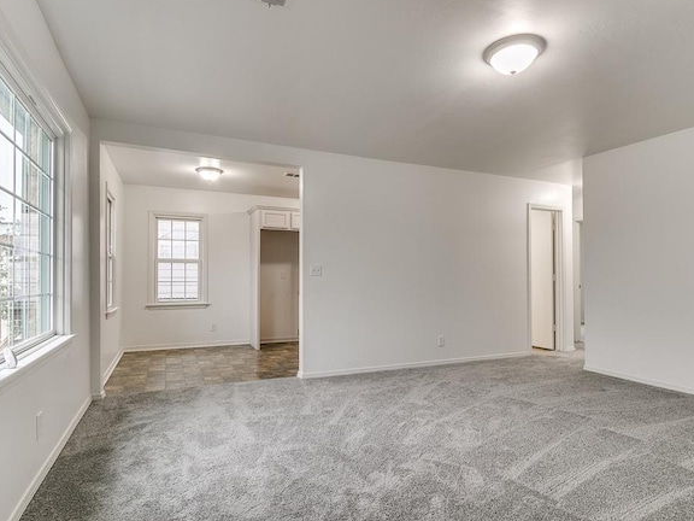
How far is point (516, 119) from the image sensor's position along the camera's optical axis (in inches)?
144

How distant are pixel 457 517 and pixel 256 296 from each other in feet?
16.7

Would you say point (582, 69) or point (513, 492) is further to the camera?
point (582, 69)

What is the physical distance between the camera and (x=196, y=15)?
2255mm

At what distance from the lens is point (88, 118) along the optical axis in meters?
3.69

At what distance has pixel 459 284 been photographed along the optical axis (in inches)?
211

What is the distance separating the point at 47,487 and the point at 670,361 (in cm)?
500

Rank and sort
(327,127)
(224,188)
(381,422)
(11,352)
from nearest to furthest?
1. (11,352)
2. (381,422)
3. (327,127)
4. (224,188)

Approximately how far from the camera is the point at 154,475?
2.31 m

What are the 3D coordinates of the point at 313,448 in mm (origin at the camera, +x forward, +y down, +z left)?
(2665, 1198, 210)

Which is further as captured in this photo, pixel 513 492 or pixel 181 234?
pixel 181 234

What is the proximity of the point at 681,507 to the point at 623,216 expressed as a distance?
3.26 meters

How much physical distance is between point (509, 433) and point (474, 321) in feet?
8.64

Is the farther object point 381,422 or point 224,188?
point 224,188

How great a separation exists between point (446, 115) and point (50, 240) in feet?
10.2

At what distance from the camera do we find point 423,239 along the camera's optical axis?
16.9ft

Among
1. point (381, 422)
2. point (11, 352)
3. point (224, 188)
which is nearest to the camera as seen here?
point (11, 352)

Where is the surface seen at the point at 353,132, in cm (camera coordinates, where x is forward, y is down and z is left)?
(402, -124, -7)

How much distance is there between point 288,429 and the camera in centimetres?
299

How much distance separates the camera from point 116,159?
16.4 ft

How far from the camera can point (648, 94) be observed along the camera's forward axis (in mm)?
3100

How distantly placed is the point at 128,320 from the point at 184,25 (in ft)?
16.8

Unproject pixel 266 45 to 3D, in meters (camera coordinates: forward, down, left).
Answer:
(2.54, -1.30, 0.48)
